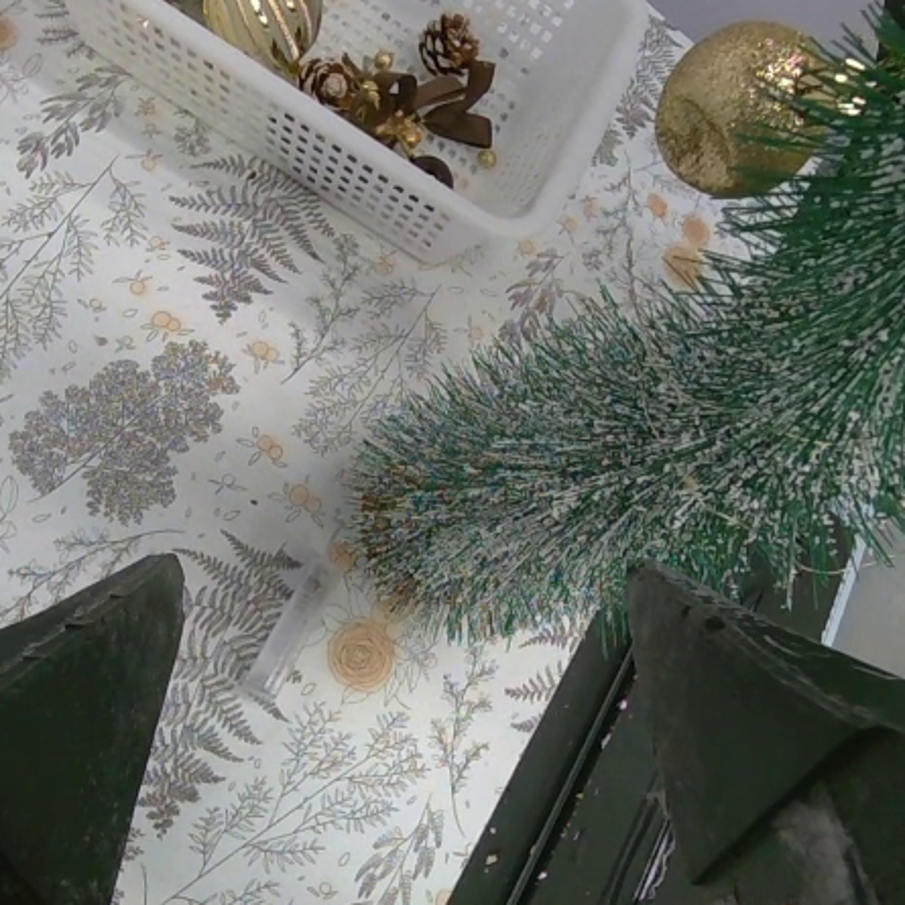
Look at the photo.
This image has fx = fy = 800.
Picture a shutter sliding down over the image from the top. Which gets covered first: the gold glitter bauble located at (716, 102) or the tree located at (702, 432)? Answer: the gold glitter bauble
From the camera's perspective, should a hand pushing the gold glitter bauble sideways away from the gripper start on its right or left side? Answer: left
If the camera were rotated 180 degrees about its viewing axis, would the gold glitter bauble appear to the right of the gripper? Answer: no
